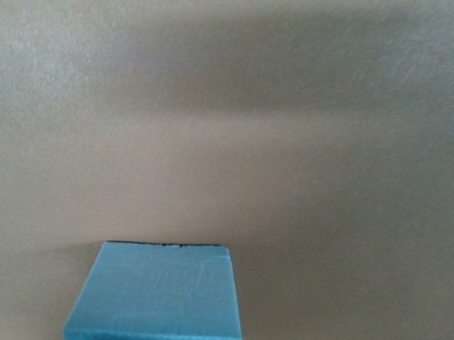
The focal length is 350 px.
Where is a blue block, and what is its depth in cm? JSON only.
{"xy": [153, 329], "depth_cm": 11.5}
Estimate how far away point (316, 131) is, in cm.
13.9
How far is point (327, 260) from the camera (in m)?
0.162
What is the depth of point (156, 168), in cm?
14.8
